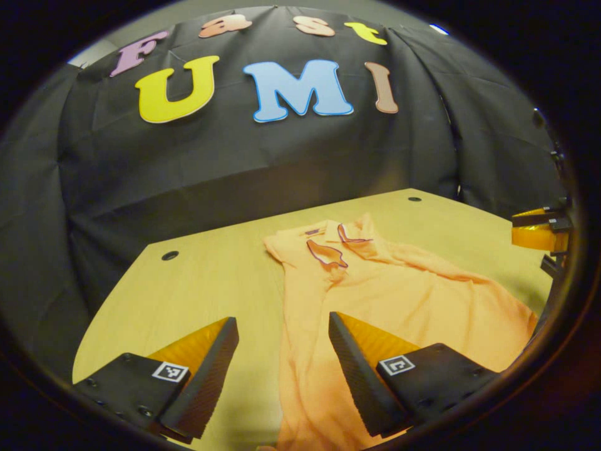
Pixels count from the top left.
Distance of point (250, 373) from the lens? 0.180 m
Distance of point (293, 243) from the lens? 0.477 m
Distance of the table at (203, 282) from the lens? 0.380 m
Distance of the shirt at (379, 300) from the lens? 0.285 m
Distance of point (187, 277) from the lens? 0.398 m
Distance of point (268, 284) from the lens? 0.363 m
